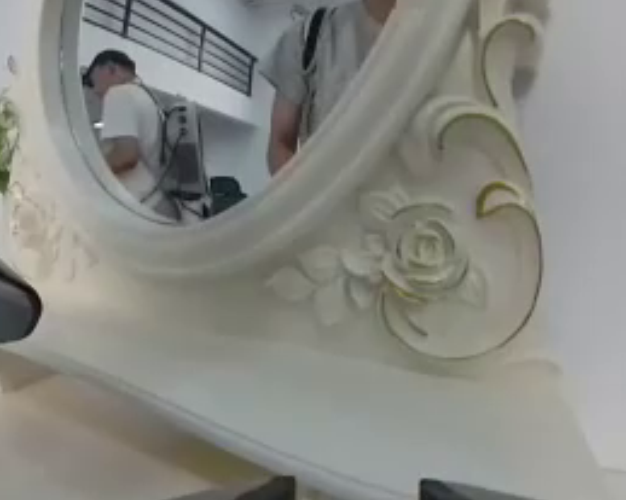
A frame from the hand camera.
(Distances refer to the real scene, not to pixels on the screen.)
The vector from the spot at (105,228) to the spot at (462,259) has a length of 34.8 cm.
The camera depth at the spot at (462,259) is 22.8 cm.
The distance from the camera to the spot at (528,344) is 22.5 cm.
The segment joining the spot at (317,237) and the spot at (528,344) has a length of 17.7 cm.
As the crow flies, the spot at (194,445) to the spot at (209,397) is 11.1 cm.
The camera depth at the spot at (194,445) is 29.9 cm.
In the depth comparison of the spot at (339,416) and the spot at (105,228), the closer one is the spot at (339,416).
